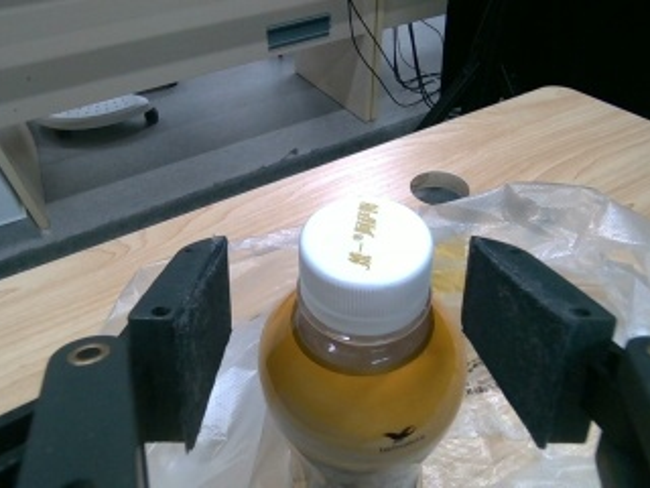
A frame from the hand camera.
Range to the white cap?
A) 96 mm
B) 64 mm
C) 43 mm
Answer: A
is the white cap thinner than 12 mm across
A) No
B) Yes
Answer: A
